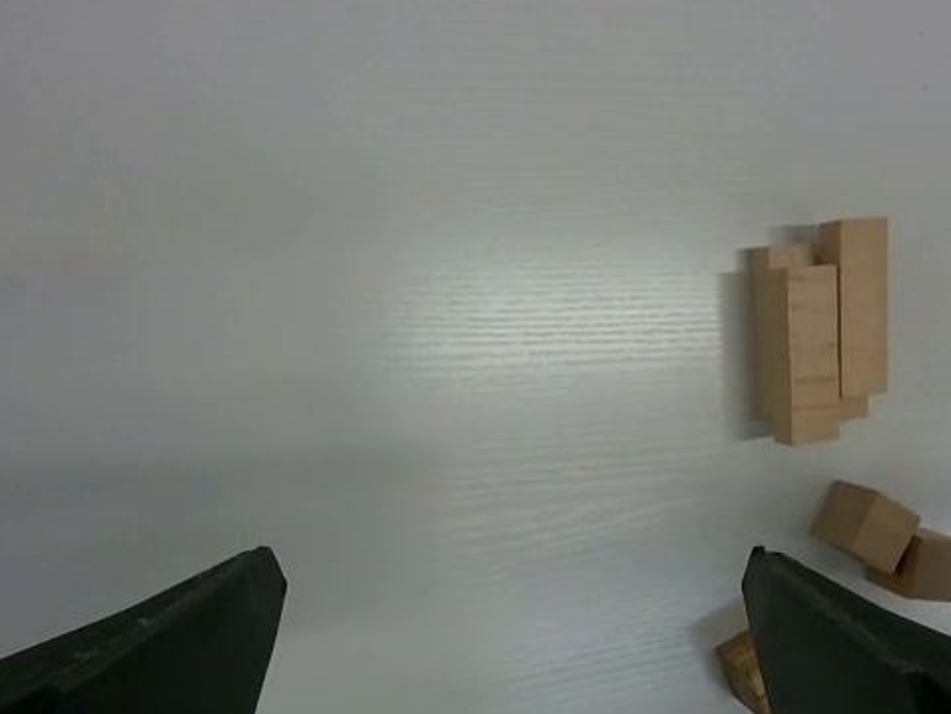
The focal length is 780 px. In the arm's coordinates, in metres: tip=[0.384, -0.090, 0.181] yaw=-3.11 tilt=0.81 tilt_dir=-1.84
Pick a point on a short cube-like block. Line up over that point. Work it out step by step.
Short cube-like block: pixel (862, 521)
Where the gripper would land: (398, 471)
Offset right in the image ≈ 0.202 m
Offset up in the image ≈ -0.028 m
Image right, in the arm's axes = (cos(yaw), sin(yaw)) = (cos(-3.11), sin(-3.11)) = (-1.000, -0.032)
Image up, in the arm's axes = (-sin(yaw), cos(yaw)) = (0.032, -1.000)
Move = offset right × image right + offset up × image up = 0.202 × (-1.000, -0.032) + (-0.028) × (0.032, -1.000) = (-0.203, 0.022) m
Goal = tip + move = (0.384, -0.090) + (-0.203, 0.022) = (0.181, -0.068) m
Length of the move = √((-0.203)² + 0.022²) = 0.204 m
Already lined up (within 0.02 m)? 0.204 ≥ 0.02, so no
